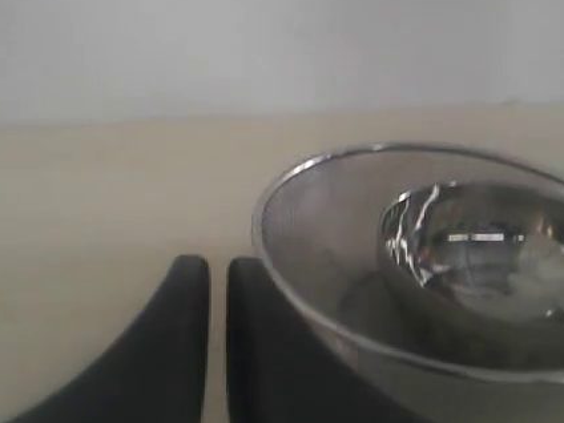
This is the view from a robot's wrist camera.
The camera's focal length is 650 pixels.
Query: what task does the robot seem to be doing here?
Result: handling or nesting metal bowls
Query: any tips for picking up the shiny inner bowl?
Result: Grip it gently by the rim, since the polished metal could slip.
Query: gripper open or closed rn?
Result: nearly closed, small gap
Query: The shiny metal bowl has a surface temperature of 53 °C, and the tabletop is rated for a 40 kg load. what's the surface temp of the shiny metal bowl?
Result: The shiny metal bowl's surface temperature is 53 °C.
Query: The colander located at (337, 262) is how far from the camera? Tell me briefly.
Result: The range from the camera to the colander located at (337, 262) is 18.1 inches.
